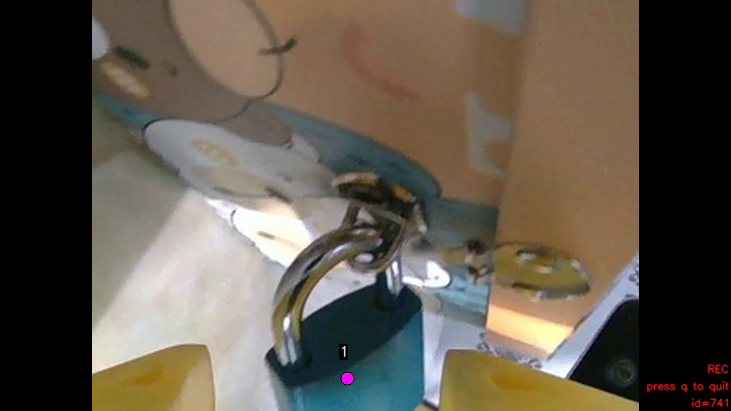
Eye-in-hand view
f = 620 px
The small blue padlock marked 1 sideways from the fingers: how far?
Right by 0.003 m.
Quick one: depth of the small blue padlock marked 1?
0.084 m.
